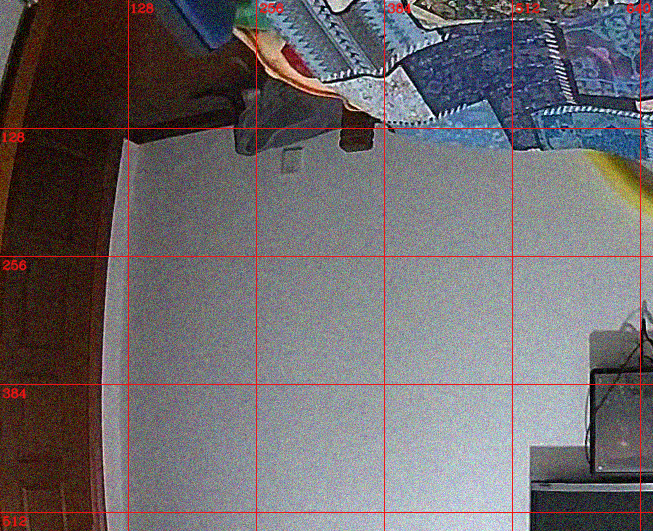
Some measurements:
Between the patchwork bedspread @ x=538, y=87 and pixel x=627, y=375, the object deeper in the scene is pixel x=627, y=375.
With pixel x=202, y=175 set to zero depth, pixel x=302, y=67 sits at -1.62 meters.
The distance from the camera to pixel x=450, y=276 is 1.83 meters.
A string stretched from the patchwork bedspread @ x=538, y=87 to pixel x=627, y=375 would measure 0.93 meters.
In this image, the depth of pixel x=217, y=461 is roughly 2.21 meters.
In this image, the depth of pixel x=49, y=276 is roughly 2.27 meters.
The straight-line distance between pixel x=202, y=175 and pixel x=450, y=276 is 1.13 meters.
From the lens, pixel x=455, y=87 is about 0.86 meters away.
